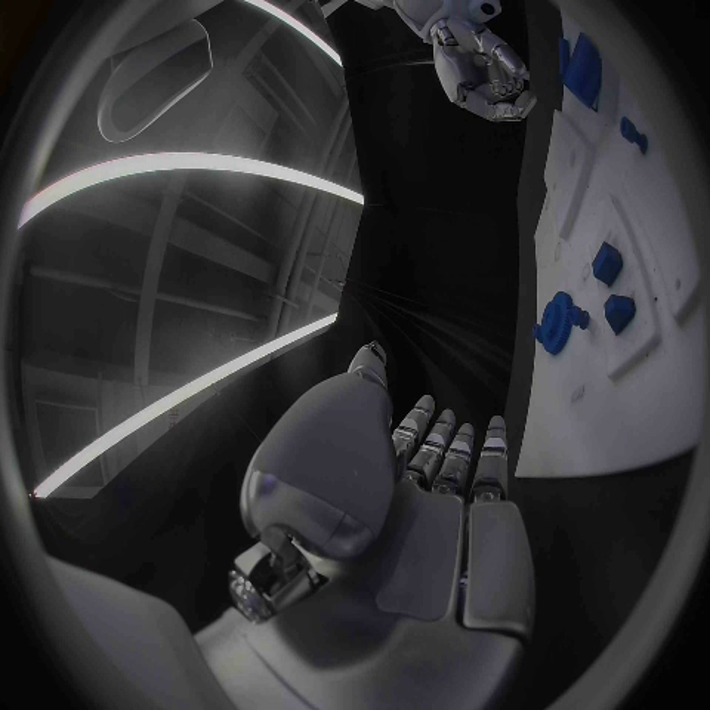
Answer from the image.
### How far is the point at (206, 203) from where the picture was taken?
The depth is 54.2 in.

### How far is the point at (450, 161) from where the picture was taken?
The depth is 34.7 in.

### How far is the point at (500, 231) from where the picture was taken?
The depth is 36.0 in.

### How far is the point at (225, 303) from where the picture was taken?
The depth is 74.5 in.

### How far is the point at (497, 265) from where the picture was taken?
The depth is 37.5 in.

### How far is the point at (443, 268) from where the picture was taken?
The depth is 45.3 in.

